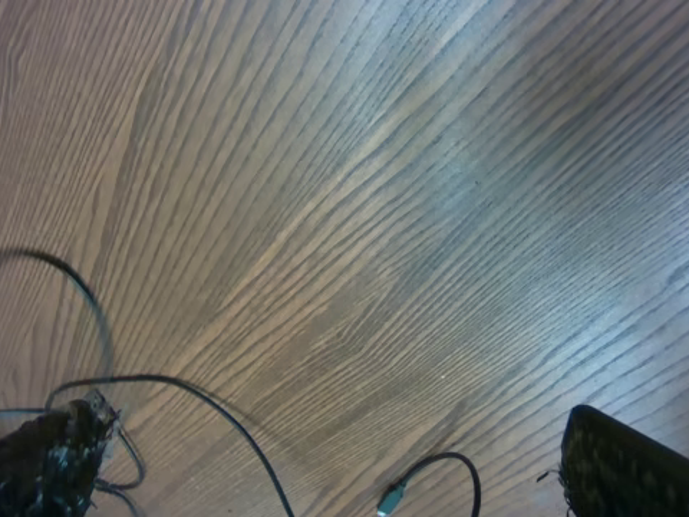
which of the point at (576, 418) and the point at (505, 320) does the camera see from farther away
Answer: The point at (505, 320)
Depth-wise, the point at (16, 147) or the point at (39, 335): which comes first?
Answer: The point at (16, 147)
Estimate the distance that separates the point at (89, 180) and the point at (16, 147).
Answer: 6.3 cm
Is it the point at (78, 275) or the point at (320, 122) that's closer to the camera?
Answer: The point at (320, 122)
